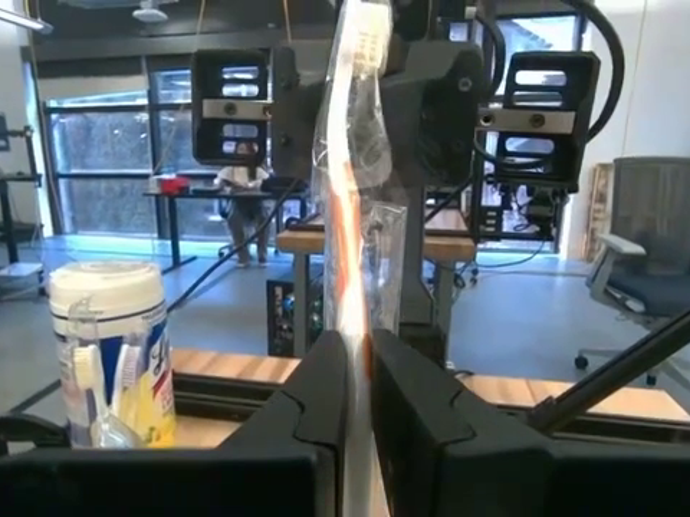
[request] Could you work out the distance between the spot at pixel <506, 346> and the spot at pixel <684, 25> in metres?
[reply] Roughly 3.14 m.
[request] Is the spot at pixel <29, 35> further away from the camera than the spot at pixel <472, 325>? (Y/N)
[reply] Y.
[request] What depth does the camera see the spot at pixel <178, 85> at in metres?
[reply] Close to 4.58 m.
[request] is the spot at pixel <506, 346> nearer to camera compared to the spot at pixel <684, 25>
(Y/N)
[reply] Y.
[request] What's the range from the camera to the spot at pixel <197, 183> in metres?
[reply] The camera is 4.27 m from the spot at pixel <197, 183>.
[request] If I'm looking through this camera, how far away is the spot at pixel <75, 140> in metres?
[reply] The depth is 4.84 m.
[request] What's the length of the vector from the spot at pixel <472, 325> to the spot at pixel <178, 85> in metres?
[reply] ~3.63 m
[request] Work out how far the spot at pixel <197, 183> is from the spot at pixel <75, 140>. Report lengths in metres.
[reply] Around 1.74 m, point to point.
